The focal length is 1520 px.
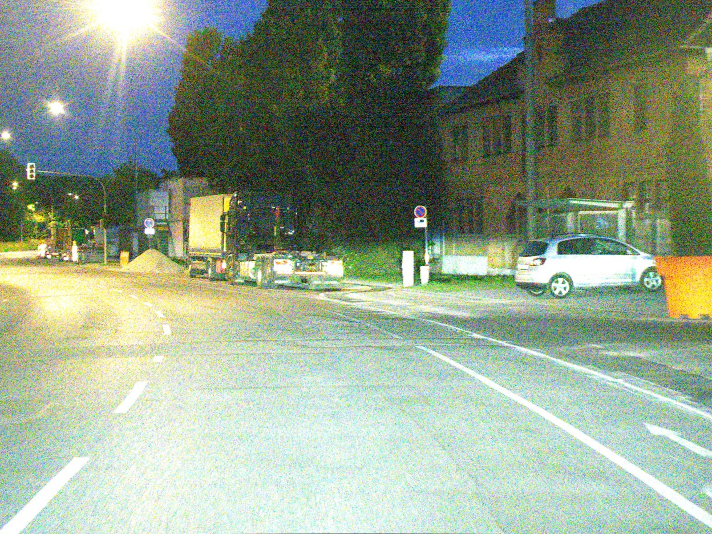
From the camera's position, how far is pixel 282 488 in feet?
31.0

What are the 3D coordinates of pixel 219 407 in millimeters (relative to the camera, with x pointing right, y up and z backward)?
(-1293, -1320, -14448)

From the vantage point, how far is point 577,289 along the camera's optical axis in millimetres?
38611

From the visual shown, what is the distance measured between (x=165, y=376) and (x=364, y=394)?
3.22 meters

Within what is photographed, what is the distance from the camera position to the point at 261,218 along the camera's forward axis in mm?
59934

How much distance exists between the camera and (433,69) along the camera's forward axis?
6604 cm

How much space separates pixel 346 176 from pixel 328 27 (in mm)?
7425

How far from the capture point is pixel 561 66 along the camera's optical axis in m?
53.5

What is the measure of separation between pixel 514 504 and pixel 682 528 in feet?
3.53

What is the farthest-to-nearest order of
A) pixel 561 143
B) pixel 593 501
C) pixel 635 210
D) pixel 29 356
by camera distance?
pixel 561 143 > pixel 635 210 > pixel 29 356 > pixel 593 501

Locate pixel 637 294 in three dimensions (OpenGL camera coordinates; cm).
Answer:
(738, -72, -4002)

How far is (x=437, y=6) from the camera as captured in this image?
6561 cm

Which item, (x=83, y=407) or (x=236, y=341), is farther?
(x=236, y=341)

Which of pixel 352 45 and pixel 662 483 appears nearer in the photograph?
pixel 662 483

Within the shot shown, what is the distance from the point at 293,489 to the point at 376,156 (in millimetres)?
57548

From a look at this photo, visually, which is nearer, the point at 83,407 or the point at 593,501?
the point at 593,501

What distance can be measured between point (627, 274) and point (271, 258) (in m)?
20.3

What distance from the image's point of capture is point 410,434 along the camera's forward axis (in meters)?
12.2

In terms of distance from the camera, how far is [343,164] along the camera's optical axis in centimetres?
7669

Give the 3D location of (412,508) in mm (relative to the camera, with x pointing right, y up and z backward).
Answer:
(322, -1375, -8737)

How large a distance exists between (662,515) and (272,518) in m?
2.21

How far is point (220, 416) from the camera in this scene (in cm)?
1348

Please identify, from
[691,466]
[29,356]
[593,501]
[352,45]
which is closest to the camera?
[593,501]
